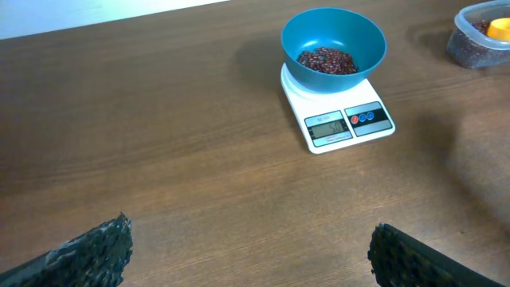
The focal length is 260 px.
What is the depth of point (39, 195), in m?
0.398
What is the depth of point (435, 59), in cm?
53.8
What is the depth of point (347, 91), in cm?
44.0
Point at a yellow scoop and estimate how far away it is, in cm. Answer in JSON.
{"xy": [498, 23], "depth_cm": 50.8}
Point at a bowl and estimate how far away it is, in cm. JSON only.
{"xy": [328, 27], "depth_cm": 48.0}
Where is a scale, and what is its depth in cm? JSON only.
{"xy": [344, 119], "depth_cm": 43.9}
